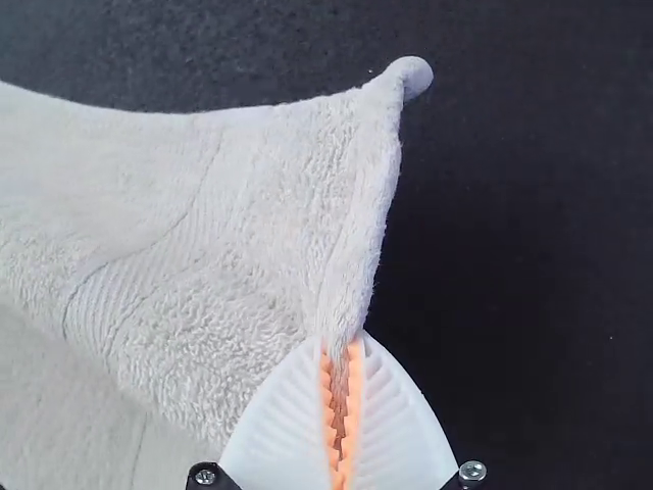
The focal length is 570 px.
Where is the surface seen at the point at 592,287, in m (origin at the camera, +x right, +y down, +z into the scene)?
(0.079, 0.009, 0.156)

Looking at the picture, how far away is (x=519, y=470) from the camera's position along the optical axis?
0.499 ft

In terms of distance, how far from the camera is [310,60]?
19.8cm

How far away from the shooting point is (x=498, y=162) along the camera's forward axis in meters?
0.172

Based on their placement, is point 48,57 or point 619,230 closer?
point 619,230

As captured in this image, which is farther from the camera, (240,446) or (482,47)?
(482,47)

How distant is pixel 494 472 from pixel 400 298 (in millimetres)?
63

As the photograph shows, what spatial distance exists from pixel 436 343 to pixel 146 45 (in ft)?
0.583

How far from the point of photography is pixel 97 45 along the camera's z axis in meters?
0.236

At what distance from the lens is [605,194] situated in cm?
16.0

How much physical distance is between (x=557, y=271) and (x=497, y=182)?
34 mm

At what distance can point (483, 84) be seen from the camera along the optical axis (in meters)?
0.178

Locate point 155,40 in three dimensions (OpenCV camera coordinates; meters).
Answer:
(-0.080, -0.097, 0.224)

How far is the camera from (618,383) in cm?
14.8

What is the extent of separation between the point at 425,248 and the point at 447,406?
49 mm

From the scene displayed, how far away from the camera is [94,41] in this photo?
23.7 centimetres

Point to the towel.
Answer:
[246, 195]

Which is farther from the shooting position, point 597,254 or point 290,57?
point 290,57
